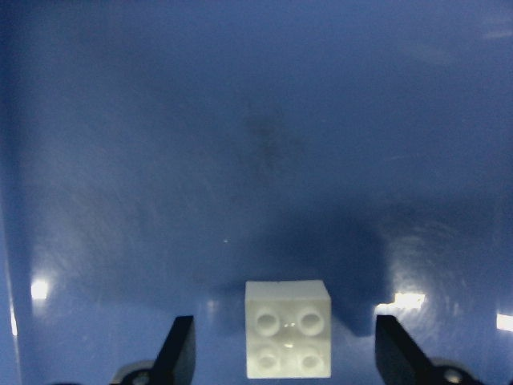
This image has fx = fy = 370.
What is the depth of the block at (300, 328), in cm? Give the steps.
True size ~ 3.2 cm
Edge pixels: (246, 330), (330, 328)
Apparent size = sqrt((330 - 246)**2 + (330 - 328)**2) = 84 px
Depth = focal length * true size / apparent size = 370 * 3.2 / 84 = 14.1 cm
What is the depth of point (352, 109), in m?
0.15
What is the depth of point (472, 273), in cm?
15.9
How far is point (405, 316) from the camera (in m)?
0.16
